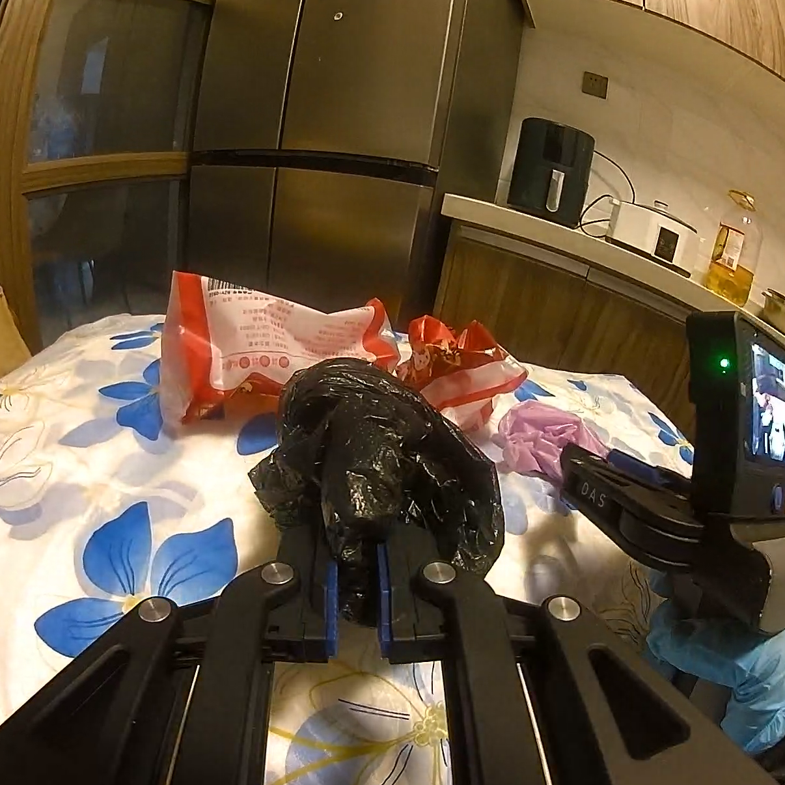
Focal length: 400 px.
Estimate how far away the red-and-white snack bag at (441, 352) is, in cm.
26.1
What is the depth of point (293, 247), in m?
0.891
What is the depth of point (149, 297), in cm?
113.8
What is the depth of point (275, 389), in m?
0.229
